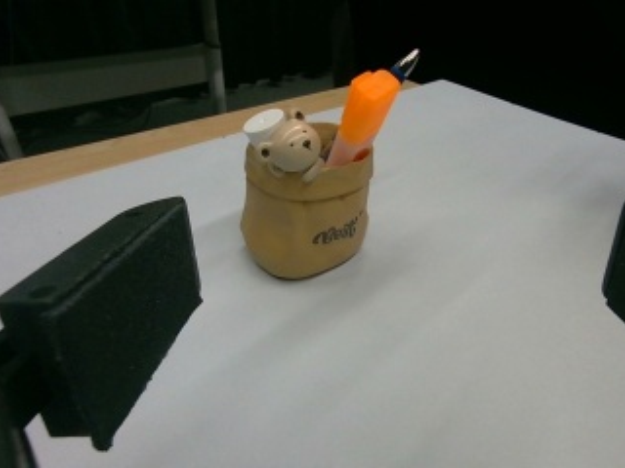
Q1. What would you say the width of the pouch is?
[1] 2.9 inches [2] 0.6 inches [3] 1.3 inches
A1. 1

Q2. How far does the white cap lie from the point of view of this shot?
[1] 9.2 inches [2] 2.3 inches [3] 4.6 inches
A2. 1

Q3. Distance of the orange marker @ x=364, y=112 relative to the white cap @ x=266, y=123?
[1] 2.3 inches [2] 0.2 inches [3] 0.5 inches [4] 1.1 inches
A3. 1

